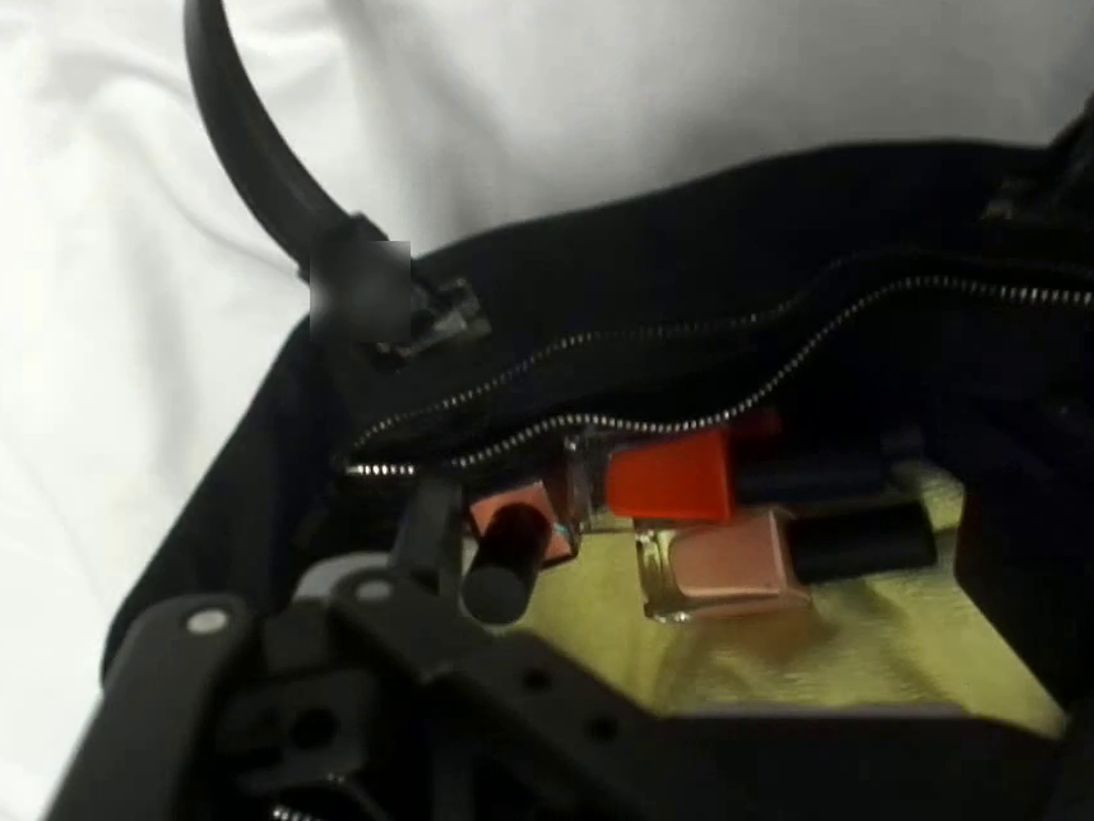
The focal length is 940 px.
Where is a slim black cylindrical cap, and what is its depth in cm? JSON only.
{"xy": [865, 542], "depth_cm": 25.0}
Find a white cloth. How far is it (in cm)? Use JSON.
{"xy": [14, 300], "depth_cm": 32.4}
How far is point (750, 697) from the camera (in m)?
0.252
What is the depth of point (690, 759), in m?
0.077
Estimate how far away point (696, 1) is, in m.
0.250
